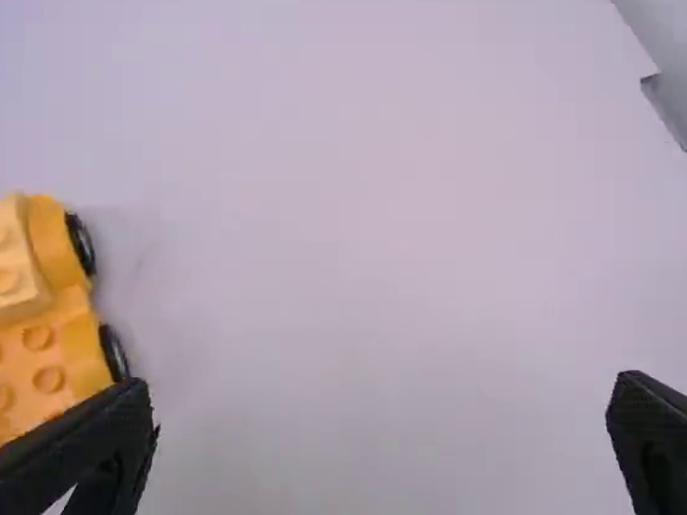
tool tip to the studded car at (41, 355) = 13.9 centimeters
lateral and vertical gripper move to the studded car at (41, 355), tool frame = left 11.9 centimeters / down 4.1 centimeters
